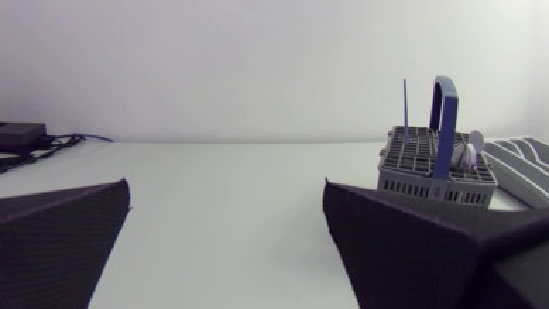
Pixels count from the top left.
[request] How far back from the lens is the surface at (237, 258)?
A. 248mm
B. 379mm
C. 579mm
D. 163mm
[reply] B
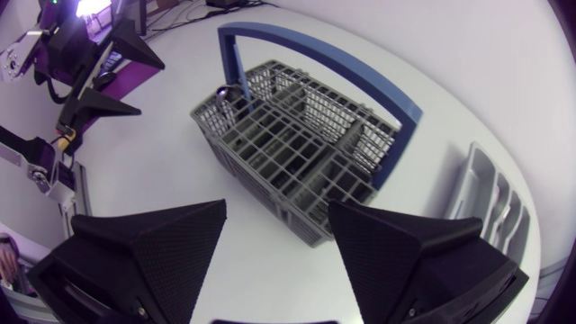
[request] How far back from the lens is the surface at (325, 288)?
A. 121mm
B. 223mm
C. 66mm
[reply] B
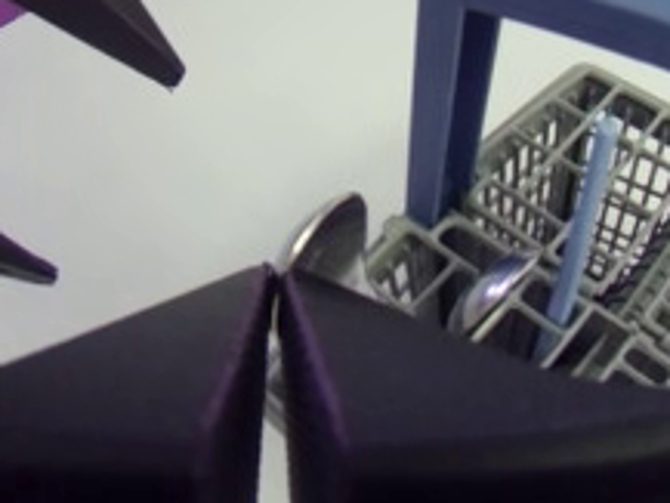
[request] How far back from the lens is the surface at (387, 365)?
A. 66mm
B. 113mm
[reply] A
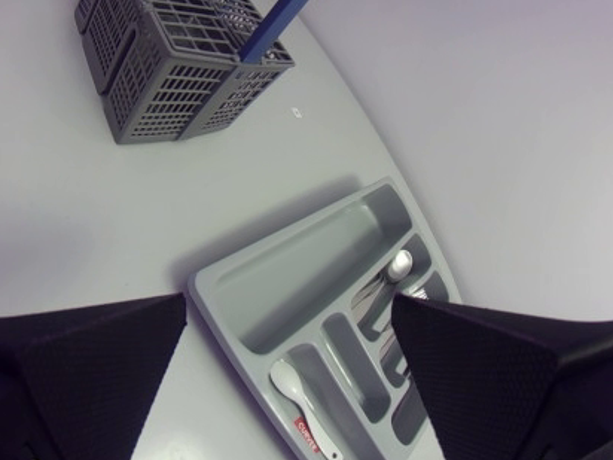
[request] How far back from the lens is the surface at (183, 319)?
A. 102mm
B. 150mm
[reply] A
